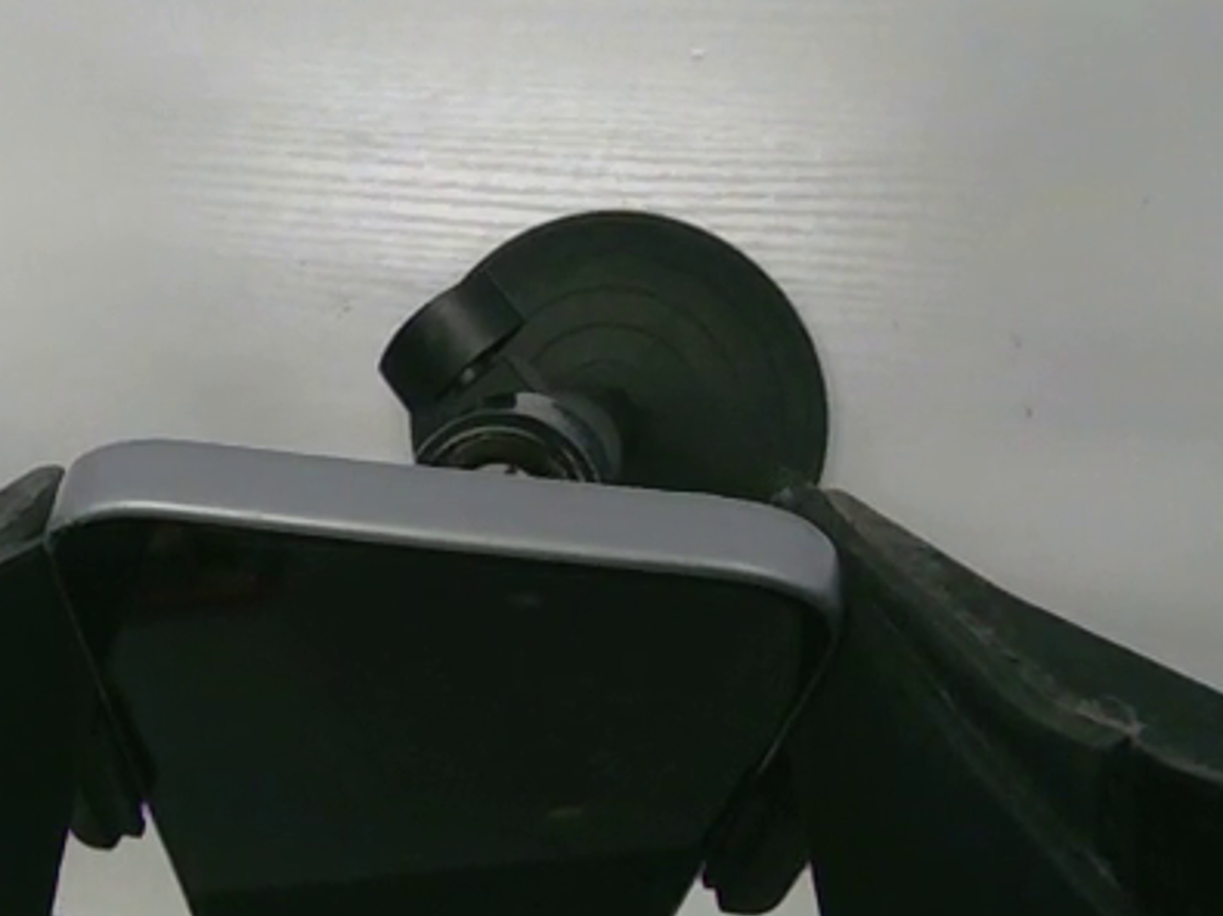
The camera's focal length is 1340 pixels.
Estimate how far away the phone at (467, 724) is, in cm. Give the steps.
Real size ≈ 6.2 cm
Endpoints: (104, 685), (769, 757)
Apparent size = sqrt((769 - 104)^2 + (757 - 685)^2) = 669 px
Depth = focal length * real size / apparent size = 1340 * 6.2 / 669 = 12.4 cm
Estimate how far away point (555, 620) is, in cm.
11.2
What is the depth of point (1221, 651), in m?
0.336
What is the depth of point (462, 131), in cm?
38.2
